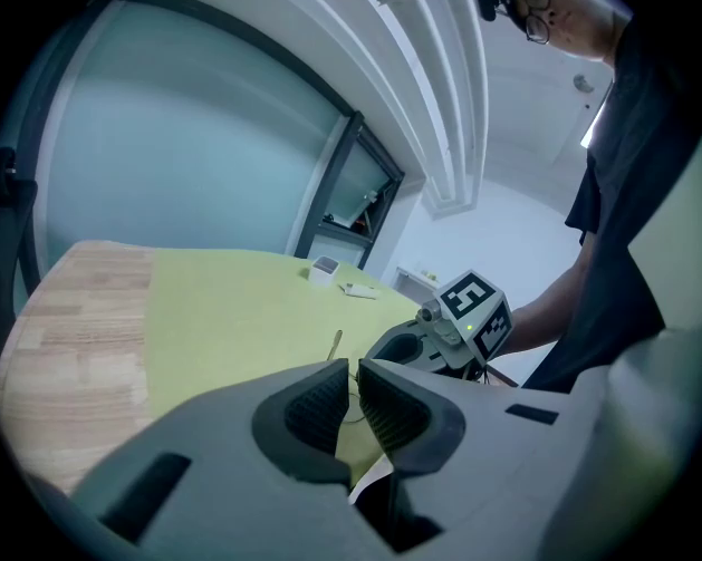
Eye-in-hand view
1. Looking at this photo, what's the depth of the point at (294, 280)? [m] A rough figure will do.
0.59 meters
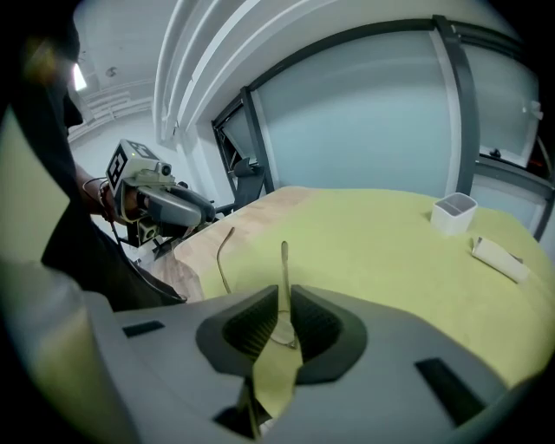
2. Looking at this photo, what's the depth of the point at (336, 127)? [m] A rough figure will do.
0.80 meters
